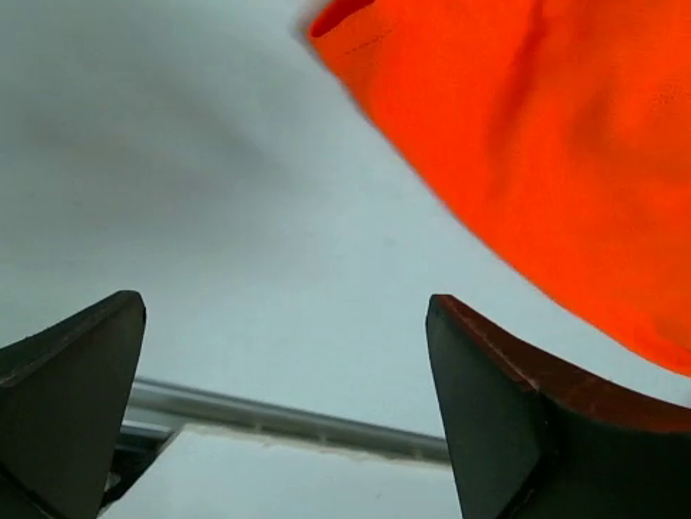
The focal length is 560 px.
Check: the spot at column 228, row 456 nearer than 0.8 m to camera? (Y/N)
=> Y
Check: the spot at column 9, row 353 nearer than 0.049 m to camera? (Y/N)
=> N
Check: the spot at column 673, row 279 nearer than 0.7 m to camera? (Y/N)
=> Y
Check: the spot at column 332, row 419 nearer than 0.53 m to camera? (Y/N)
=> Y
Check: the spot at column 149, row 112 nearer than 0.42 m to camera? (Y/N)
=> Y
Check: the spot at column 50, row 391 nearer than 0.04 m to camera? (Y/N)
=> N
